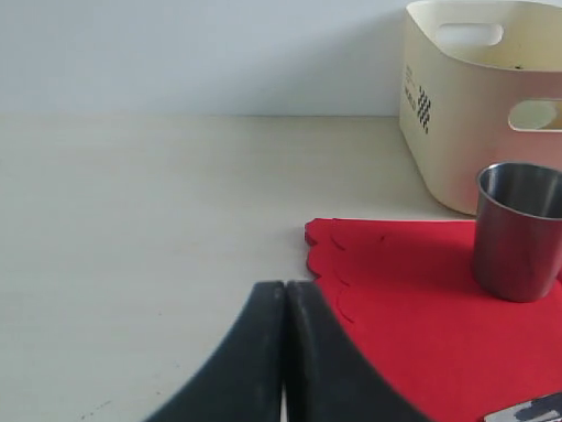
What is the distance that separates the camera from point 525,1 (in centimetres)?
56.4

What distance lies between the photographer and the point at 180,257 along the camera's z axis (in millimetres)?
435

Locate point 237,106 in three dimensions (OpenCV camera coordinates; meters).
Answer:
(-0.053, -0.127, 0.650)

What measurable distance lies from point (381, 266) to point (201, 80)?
334 mm

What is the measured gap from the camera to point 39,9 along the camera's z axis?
58.0 cm

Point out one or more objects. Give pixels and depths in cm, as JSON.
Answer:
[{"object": "steel cup", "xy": [529, 228], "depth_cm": 34.5}]

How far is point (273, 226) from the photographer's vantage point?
46.6 centimetres

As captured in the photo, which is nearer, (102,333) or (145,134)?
(102,333)

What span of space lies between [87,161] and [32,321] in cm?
22.8

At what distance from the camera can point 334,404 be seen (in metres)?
0.073

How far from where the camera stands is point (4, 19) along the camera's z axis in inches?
23.14

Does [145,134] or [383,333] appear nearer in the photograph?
[383,333]

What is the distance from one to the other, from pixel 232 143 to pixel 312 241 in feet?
0.660

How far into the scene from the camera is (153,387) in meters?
0.335

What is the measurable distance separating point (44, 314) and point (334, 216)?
24.0 centimetres

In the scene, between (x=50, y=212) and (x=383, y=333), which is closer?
(x=383, y=333)

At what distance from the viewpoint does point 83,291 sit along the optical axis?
40.5cm

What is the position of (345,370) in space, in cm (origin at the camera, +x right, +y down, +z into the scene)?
(1.0, 2.4, 8.2)
